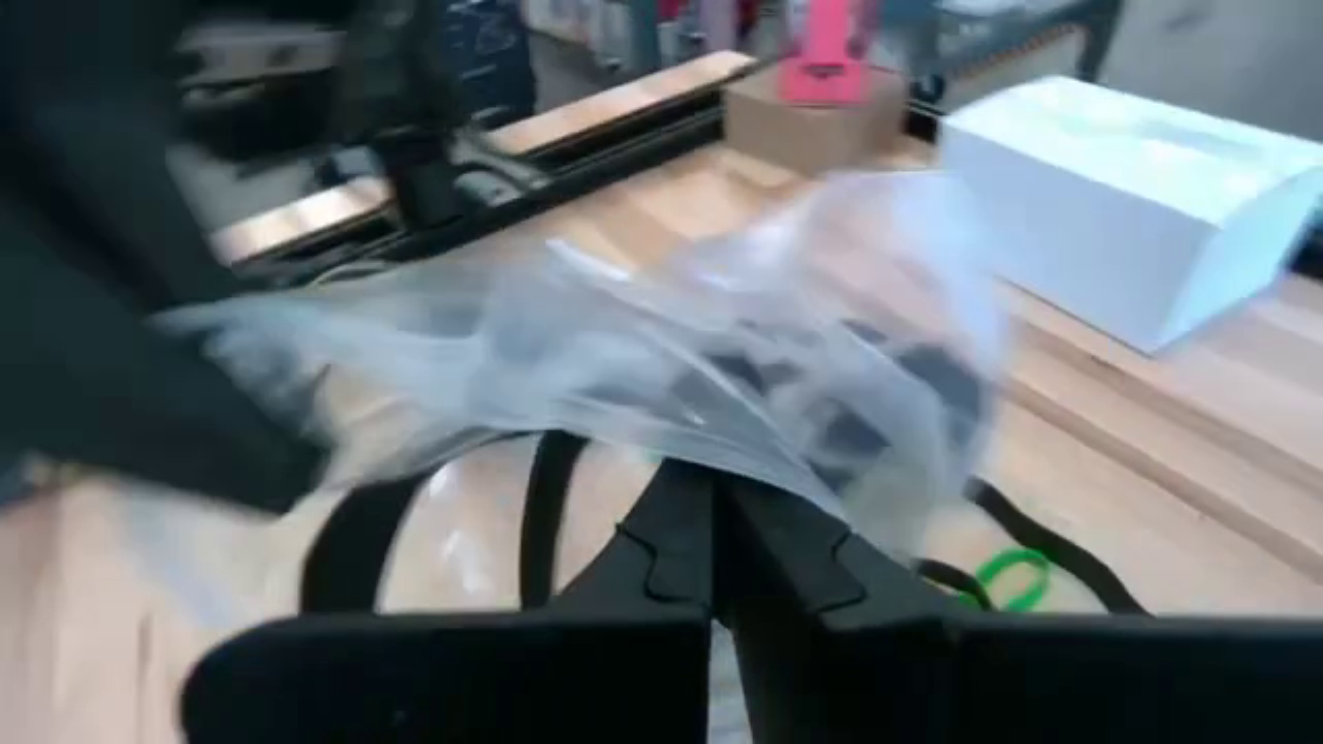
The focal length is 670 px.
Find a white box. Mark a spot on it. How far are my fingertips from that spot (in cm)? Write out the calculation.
Where the fingertips would meet: at (726, 484), depth ≈ 10.9 cm
White box: at (1150, 199), depth ≈ 31.0 cm
Forward = object depth - fingertip depth = 31.0 - 10.9 = 20.1 cm
Right of the fingertips ≈ 21.7 cm
Down from the fingertips ≈ -9.8 cm
Distance = √(forward² + right² + down²) = √(20.1² + 21.7² + (-9.8)²) = 31.2 cm
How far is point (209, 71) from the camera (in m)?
0.140
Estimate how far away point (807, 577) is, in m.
0.066
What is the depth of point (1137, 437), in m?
0.308
